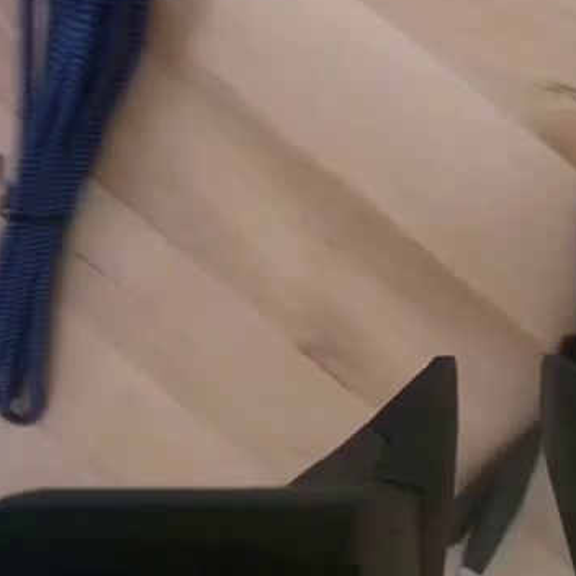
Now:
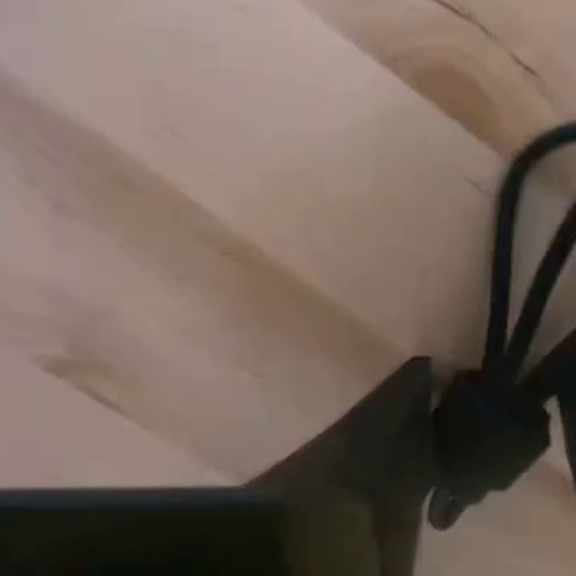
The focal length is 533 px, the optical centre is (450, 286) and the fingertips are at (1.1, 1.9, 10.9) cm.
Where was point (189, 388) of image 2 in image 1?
[391, 367]
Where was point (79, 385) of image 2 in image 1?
[320, 363]
